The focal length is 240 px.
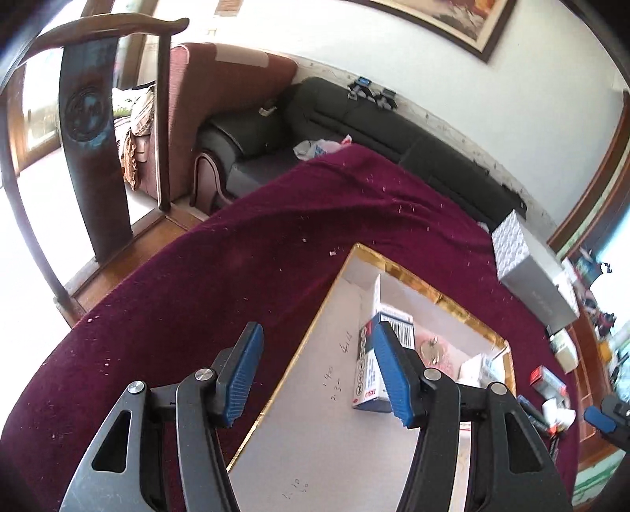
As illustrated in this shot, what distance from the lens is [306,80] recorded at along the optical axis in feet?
3.917

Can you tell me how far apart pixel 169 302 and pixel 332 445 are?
0.145m

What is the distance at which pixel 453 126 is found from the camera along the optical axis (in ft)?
3.890

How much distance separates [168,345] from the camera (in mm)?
128

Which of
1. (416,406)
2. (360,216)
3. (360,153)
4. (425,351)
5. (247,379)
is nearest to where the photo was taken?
(416,406)

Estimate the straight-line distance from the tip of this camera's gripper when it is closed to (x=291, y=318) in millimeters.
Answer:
55

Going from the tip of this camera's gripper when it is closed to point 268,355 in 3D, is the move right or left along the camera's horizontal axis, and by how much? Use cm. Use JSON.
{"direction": "left", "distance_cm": 3.2}

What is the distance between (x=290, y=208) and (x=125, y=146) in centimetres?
129.7

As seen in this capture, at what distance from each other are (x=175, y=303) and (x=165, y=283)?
0.061 feet

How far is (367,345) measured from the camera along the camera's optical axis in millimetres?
168

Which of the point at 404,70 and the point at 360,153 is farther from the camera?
the point at 404,70

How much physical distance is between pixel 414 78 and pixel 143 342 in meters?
1.735

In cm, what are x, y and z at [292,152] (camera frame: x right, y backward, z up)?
(-13.0, -124.8, 64.5)

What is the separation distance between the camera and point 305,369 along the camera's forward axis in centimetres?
15.6

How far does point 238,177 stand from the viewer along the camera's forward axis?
101.7cm

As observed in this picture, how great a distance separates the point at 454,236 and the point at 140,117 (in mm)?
1347

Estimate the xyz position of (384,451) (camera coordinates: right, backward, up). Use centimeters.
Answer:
(4.9, -13.0, -13.0)

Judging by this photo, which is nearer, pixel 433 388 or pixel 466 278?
pixel 433 388

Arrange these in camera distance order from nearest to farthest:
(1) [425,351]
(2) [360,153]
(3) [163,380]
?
(3) [163,380] < (1) [425,351] < (2) [360,153]

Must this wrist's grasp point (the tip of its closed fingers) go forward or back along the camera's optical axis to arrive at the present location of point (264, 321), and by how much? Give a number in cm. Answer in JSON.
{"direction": "forward", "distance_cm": 4.0}

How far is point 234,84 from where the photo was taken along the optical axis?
0.900 meters

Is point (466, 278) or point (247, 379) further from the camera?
point (466, 278)

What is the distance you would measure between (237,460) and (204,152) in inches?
48.93

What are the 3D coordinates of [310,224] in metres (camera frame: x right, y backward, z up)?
(-0.006, -0.258, 0.046)

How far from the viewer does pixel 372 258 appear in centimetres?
20.9

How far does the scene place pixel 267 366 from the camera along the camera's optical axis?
0.150m

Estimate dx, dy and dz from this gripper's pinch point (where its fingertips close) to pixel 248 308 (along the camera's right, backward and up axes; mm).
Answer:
(-49, -41, 5)
